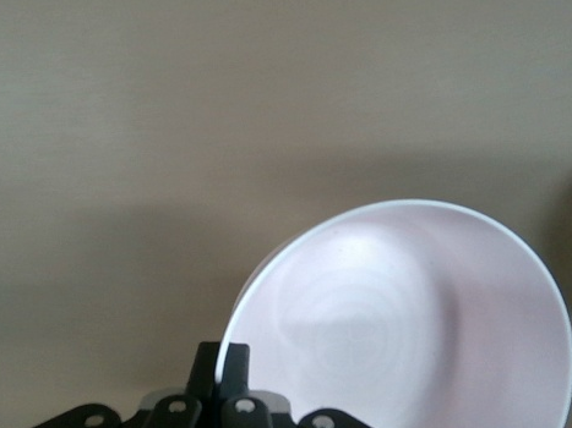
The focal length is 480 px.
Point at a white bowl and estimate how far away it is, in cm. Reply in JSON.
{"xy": [408, 314], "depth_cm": 17.9}
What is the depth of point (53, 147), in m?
0.290
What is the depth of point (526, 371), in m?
0.156
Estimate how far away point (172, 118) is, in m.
0.292
